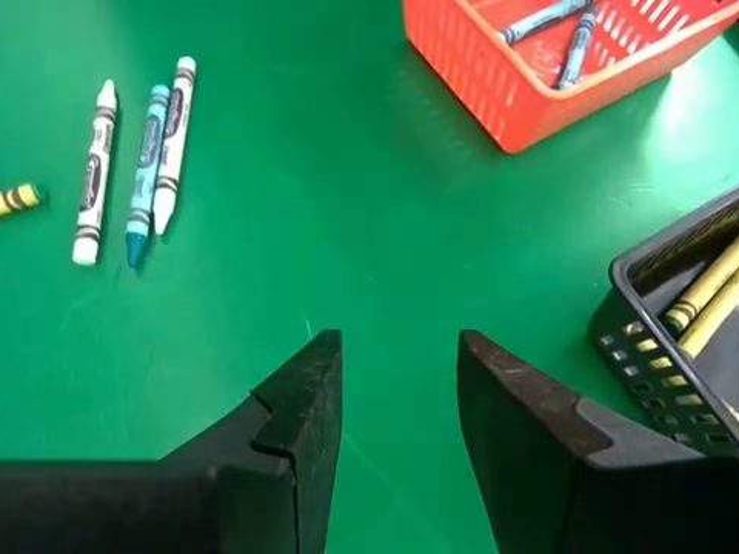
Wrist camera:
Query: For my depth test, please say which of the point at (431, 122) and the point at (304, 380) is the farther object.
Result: the point at (431, 122)
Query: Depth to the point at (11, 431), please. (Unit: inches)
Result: 6.9 inches
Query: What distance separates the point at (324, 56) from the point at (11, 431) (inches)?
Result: 8.4 inches
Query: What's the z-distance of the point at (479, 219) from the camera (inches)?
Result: 8.9 inches
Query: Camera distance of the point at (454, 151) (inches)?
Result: 9.4 inches
